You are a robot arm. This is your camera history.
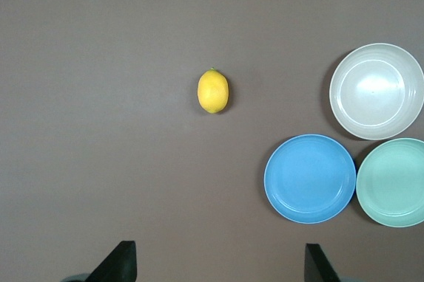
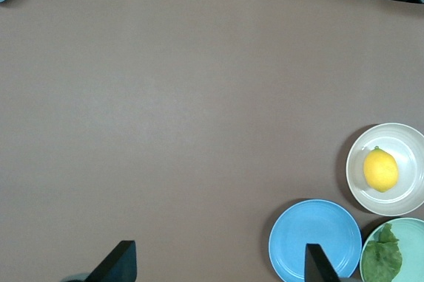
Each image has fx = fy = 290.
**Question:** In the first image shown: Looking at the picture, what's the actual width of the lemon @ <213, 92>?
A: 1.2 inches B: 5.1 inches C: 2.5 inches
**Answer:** C

